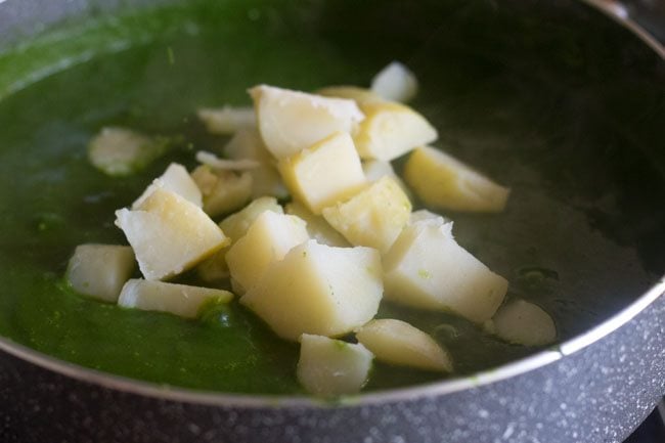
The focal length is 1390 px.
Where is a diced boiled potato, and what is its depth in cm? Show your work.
Position in the image: (318, 291)
Opposite edges: (245, 305), (381, 278)
Size in the image = √((381 - 245)² + (305 - 278)²) = 139 px
Physical size ≈ 3.5 cm
Distance from the camera = focal length × physical size / size in the image = 1390 × 3.5 / 139 = 35.0 cm
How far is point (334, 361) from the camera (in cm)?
33.8
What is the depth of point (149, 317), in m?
0.361
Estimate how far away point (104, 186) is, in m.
0.421
